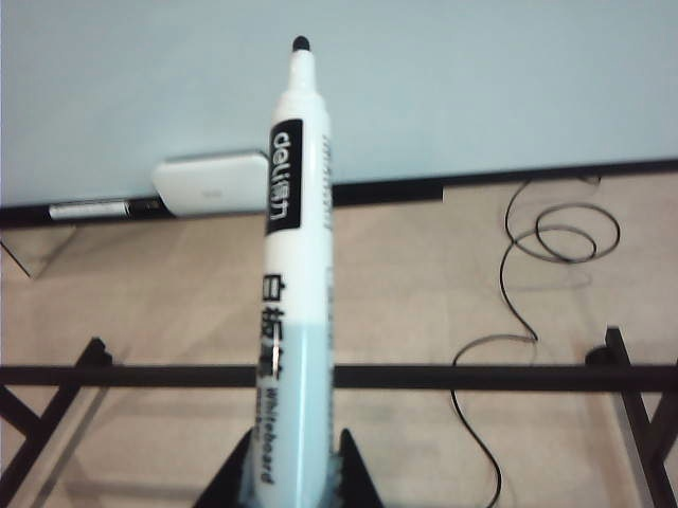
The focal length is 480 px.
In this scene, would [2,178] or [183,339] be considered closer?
[2,178]

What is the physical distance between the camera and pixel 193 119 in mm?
474

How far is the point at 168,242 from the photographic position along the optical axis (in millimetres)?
1701

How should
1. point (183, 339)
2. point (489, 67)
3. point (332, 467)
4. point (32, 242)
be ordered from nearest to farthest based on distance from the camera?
1. point (332, 467)
2. point (489, 67)
3. point (183, 339)
4. point (32, 242)

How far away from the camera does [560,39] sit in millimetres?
379

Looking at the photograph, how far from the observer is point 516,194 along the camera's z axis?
4.933 ft

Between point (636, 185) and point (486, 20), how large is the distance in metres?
1.292

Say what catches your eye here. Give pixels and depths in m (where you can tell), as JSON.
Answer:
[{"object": "black cable", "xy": [503, 280]}, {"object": "marker pen", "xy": [295, 212], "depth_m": 0.110}, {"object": "whiteboard", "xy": [477, 74], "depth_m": 0.406}]

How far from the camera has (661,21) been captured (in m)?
0.359

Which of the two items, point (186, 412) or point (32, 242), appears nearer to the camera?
point (186, 412)

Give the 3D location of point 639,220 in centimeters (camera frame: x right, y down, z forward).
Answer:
(80.1, -8.7, 131.8)

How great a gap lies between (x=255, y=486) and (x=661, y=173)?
1.609ft

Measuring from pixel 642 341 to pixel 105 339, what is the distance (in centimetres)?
137.7

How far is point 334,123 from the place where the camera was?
0.454 m

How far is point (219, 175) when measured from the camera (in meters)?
0.485

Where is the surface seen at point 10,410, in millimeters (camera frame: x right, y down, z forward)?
(-697, 328, 1002)

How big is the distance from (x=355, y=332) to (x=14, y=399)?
0.759 m

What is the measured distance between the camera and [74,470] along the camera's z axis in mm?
1088
